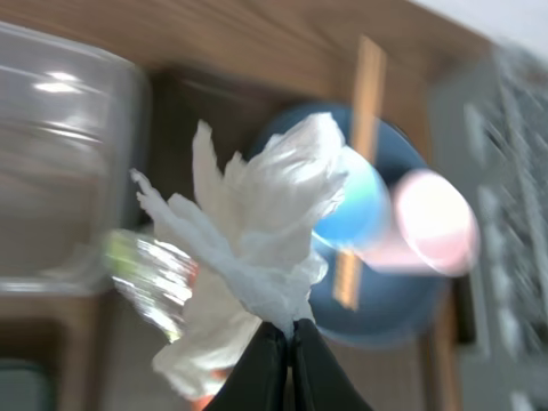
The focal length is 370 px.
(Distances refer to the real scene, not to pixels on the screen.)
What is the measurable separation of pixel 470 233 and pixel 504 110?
0.156m

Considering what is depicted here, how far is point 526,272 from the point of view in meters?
0.328

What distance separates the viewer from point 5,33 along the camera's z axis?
11.06 inches

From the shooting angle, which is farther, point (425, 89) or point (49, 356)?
point (425, 89)

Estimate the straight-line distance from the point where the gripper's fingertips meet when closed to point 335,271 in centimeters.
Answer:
24.5

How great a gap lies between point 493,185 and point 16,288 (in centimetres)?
41.5

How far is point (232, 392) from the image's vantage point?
0.059 m

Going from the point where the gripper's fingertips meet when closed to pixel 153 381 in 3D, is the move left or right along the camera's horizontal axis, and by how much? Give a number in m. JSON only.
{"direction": "left", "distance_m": 0.085}

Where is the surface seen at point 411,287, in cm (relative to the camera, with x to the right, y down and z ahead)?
(12.5, 7.4, 33.3)

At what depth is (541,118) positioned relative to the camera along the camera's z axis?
0.442 m

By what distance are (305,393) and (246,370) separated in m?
0.012

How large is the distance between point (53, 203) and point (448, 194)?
30.4cm

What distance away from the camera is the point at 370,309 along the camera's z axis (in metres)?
0.326

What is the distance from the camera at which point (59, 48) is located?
0.966 ft

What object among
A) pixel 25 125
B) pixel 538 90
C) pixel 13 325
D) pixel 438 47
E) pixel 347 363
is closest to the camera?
pixel 13 325

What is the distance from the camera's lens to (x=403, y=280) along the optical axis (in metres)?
0.341

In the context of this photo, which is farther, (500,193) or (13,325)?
(500,193)

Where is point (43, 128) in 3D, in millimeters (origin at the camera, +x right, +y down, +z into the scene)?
(-168, -56, 274)

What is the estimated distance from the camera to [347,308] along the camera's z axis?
32.5 centimetres

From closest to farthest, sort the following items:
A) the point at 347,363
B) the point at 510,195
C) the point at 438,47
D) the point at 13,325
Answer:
the point at 13,325 → the point at 347,363 → the point at 510,195 → the point at 438,47

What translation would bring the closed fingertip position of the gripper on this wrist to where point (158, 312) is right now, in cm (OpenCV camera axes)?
(-8.3, 4.1, 16.6)

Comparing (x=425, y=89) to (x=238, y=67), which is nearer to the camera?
(x=238, y=67)

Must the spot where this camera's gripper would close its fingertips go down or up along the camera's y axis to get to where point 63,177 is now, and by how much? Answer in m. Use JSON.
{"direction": "up", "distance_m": 0.054}

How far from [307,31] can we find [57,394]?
1.296 feet

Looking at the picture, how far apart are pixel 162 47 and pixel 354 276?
265 mm

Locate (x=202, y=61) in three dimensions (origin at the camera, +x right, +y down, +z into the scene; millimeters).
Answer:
(-66, -133, 343)

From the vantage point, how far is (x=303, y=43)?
1.310 feet
